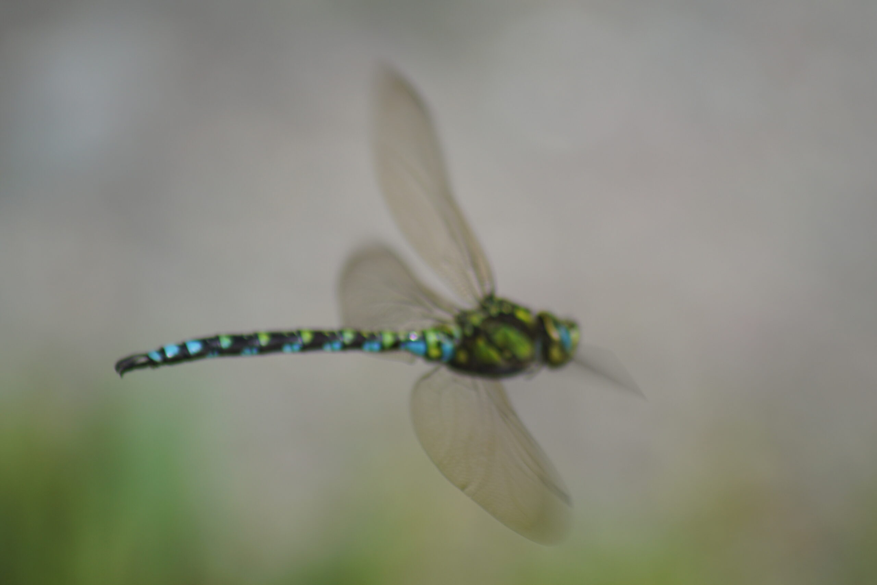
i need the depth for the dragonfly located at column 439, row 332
161 mm
